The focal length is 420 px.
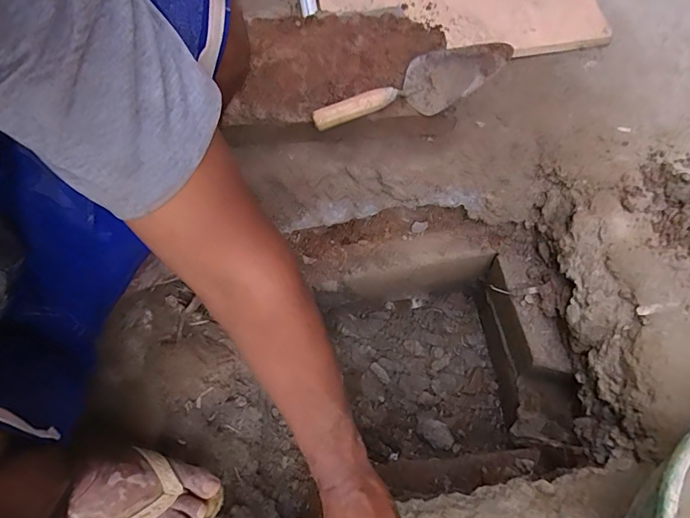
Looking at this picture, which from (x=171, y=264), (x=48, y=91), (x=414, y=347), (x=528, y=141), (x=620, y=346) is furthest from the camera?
(x=414, y=347)

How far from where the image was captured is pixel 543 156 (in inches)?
28.92

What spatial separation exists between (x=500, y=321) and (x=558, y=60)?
1.713ft

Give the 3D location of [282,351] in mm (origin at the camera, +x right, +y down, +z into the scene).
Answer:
(-49, 74, 338)

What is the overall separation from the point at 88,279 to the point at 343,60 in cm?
48.8

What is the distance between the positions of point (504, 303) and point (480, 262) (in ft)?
0.339

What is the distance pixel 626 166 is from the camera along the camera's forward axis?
701 millimetres

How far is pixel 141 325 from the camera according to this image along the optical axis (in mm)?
617

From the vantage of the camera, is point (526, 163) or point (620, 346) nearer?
point (620, 346)

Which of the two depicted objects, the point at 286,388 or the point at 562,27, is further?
the point at 562,27

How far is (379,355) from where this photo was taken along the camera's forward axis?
102.7cm

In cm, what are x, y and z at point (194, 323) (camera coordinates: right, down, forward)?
(-23.0, 9.9, 65.1)

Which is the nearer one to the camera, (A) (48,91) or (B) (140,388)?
(A) (48,91)

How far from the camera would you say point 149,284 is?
60.4 centimetres

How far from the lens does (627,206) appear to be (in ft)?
2.225

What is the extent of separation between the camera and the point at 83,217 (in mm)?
349

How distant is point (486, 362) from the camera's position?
1037 mm

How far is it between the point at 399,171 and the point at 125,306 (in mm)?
473

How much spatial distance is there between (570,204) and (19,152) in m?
0.757

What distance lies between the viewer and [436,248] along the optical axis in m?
0.838

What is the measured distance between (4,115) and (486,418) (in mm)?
1020

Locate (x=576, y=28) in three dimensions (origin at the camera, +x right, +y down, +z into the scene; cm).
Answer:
(42.6, -42.4, 77.2)

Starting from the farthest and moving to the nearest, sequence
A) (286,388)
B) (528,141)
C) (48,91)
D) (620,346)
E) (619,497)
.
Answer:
(528,141) > (620,346) > (619,497) > (286,388) > (48,91)
